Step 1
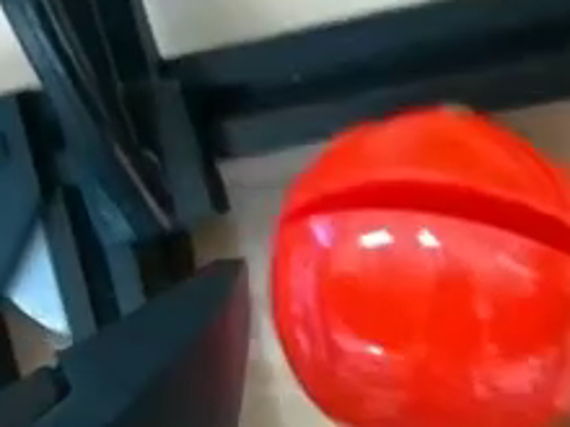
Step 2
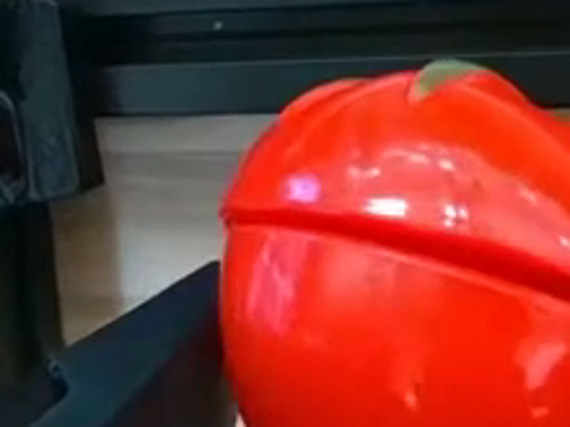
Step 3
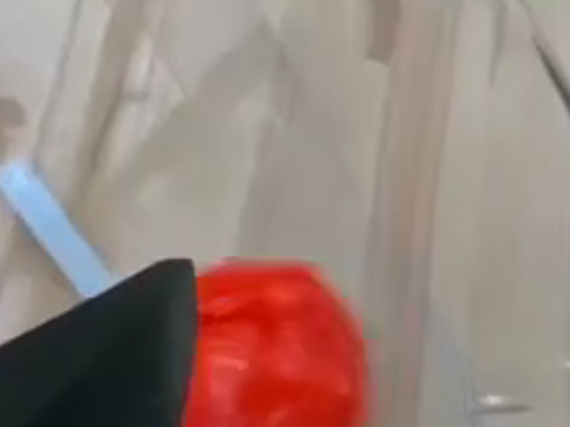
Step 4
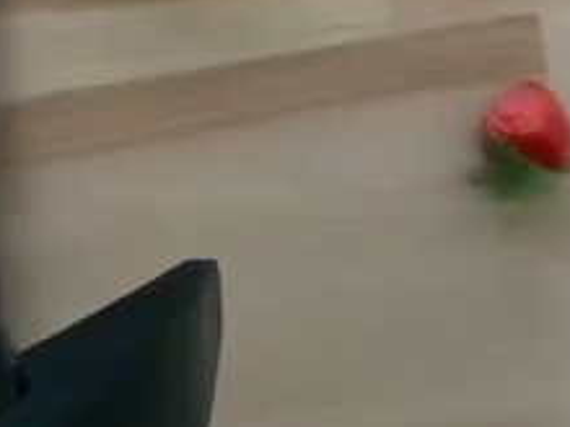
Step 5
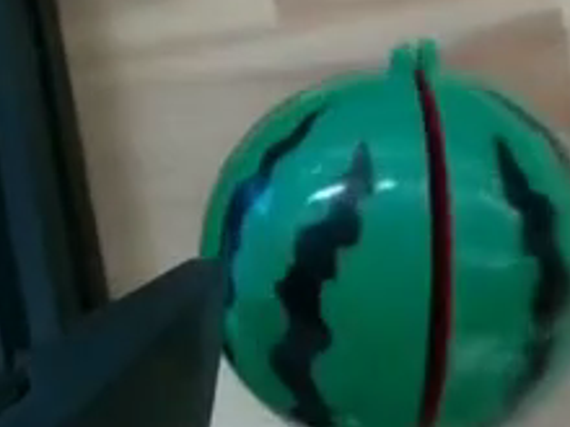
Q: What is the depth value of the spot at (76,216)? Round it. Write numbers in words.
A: Eighteen centimetres.
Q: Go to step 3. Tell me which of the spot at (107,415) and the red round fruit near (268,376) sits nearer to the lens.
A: The spot at (107,415).
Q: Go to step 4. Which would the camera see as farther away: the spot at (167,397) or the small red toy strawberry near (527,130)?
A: The small red toy strawberry near (527,130).
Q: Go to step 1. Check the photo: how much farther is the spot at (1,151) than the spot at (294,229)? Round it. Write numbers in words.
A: Four centimetres.
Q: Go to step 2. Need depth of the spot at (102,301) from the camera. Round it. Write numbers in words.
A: Fourteen centimetres.
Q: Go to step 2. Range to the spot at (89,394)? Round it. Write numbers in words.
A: Seven centimetres.
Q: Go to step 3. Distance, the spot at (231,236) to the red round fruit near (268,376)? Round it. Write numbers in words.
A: Seven centimetres.
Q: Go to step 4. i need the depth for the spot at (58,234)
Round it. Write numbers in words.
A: Thirty-one centimetres.
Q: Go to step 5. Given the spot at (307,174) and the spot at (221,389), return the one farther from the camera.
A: The spot at (221,389).
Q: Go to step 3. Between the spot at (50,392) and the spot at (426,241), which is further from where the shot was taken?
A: The spot at (426,241).
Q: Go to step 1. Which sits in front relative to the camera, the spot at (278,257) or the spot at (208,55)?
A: The spot at (278,257).
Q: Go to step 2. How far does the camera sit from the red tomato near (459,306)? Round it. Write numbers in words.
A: Seven centimetres.
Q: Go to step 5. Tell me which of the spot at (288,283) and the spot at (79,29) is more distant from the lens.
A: The spot at (79,29).
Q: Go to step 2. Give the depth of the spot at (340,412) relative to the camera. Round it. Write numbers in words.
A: Eight centimetres.
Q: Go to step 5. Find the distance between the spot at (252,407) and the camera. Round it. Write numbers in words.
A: Eighteen centimetres.
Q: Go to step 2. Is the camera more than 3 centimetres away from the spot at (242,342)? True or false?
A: True.
